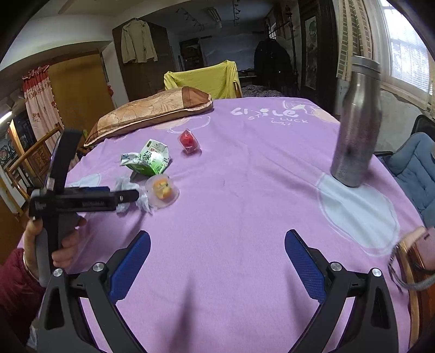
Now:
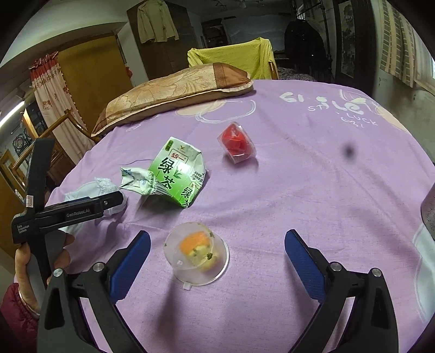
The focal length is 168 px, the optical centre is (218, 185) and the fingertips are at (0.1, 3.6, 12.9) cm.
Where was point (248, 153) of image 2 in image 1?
[195, 146]
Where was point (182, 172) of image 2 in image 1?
[156, 158]
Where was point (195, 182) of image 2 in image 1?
[163, 163]
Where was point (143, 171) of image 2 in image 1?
[135, 153]
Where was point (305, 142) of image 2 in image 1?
[236, 138]
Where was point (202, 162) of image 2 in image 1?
[167, 151]
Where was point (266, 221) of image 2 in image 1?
[199, 175]
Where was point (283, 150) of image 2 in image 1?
[220, 143]
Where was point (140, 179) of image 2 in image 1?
[133, 157]
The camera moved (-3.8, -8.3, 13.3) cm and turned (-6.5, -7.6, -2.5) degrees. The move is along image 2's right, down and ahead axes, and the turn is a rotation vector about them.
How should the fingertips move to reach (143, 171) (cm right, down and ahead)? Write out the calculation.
In image 1: (135, 153)
Lens distortion: too large to triangulate
Estimated depth ≈ 16.1 cm
Right of the camera ≈ -7.7 cm
Down from the camera ≈ -1.4 cm
From the fingertips = (right, down, depth) - fingertips = (-7.7, -1.4, 16.1) - (0.1, 3.6, 12.9) = (-7.8, -5.0, 3.2) cm
Would the fingertips close on that exact spot? no
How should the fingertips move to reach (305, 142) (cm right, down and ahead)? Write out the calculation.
In image 1: (236, 138)
Lens distortion: too large to triangulate
Estimated depth ≈ 22.3 cm
Right of the camera ≈ 13.2 cm
Down from the camera ≈ -6.5 cm
From the fingertips = (right, down, depth) - fingertips = (13.2, -6.5, 22.3) - (0.1, 3.6, 12.9) = (13.1, -10.1, 9.4) cm
Would the fingertips close on that exact spot? no
